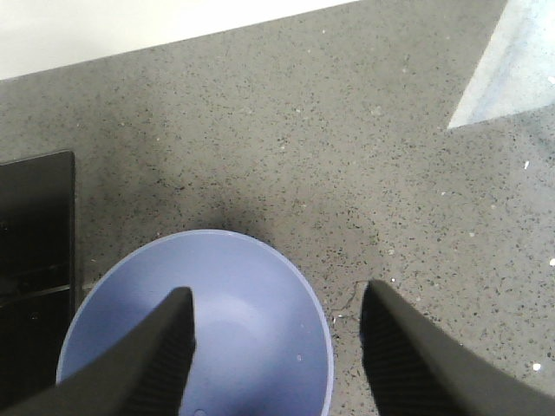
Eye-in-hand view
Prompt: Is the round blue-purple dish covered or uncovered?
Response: It is uncovered, and its inside can be seen.

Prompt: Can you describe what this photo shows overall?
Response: A smooth, round, blue-purple dish sits on a grey speckled surface, with two blurry dark gripper fingers in front at the bottom. There is a black object along the left edge and something pale and sheer-looking in the top right corner. A white area runs along the top left.

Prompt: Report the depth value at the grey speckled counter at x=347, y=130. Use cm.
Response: 37.9 cm

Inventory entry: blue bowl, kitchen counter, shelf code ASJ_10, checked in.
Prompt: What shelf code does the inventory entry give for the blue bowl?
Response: ASJ_10

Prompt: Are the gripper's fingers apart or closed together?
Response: Open, with a gap between them

